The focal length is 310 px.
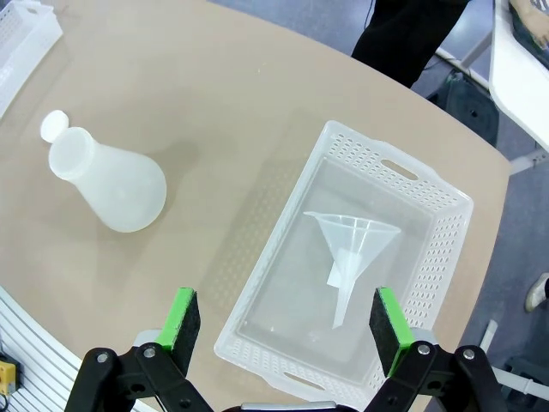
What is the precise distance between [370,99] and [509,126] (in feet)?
5.460

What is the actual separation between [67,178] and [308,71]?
363mm

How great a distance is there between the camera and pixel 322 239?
15.45 inches

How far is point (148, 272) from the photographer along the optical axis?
372 millimetres

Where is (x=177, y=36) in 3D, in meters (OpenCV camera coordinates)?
(-0.163, -0.286, 0.443)

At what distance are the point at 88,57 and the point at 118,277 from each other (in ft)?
1.244

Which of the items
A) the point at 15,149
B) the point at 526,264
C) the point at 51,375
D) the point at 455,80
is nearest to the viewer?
the point at 51,375

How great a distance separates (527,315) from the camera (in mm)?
1233

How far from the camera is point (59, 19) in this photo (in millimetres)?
446

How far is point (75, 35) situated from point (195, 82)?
300mm

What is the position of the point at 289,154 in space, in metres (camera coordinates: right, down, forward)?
(0.017, -0.073, 0.413)

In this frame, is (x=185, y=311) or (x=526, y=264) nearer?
(x=185, y=311)

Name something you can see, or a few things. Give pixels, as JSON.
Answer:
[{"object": "clear funnel", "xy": [352, 245]}]

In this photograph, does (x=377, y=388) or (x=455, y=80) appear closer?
(x=377, y=388)

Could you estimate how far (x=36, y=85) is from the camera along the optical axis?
1.363 feet

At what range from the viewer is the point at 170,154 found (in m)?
0.404

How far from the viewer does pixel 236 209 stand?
39.4 cm

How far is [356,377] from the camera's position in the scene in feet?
1.173
